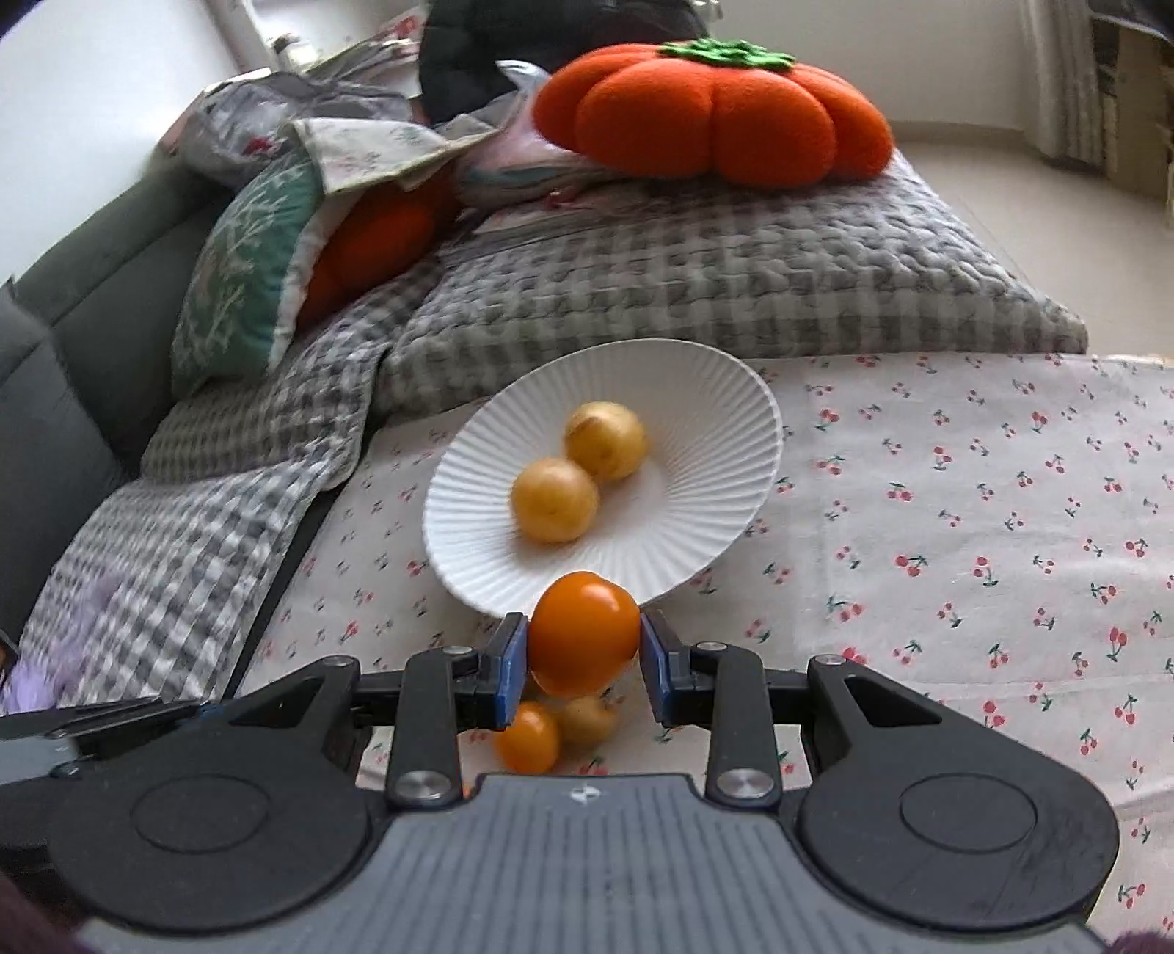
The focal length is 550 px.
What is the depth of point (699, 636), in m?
0.255
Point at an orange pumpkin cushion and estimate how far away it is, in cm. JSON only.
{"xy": [756, 117], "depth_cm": 34.1}
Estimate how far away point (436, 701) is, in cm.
7.7
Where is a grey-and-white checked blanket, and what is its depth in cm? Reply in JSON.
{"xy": [870, 266], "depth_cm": 31.9}
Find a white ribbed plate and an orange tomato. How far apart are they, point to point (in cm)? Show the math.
White ribbed plate: pixel (706, 412), depth ≈ 31.4 cm
Orange tomato: pixel (585, 624), depth ≈ 12.8 cm
Gap across the image ≈ 10.8 cm
Depth gap = 31.4 - 12.8 = 18.6 cm
Total distance = √(gap across the image² + depth gap²) = √(10.8² + 18.6²) = 21.5 cm
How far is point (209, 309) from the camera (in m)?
0.480
